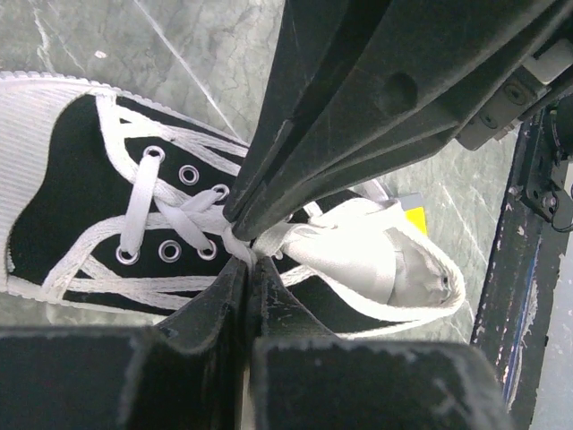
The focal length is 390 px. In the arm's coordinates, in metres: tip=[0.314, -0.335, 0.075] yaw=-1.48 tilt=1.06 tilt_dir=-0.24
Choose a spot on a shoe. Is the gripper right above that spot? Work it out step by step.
Shoe: at (61, 183)
Spot straight below the gripper: (195, 258)
Offset right in the picture ~ -0.067 m
Offset up in the picture ~ 0.028 m
Picture right, in the arm's axes = (cos(yaw), sin(yaw)) = (cos(-1.48), sin(-1.48)) = (0.091, -0.996)
Picture up, in the arm's axes = (-sin(yaw), cos(yaw)) = (0.996, 0.091)
Move = offset right * picture right + offset up * picture up = -0.067 * (0.091, -0.996) + 0.028 * (0.996, 0.091) = (0.022, 0.069) m
Goal = tip + move = (0.314, -0.335) + (0.022, 0.069) = (0.336, -0.266) m
Length of the move = sqrt(0.022**2 + 0.069**2) = 0.072 m
Lined up (within 0.02 m)? 0.072 >= 0.02, so no
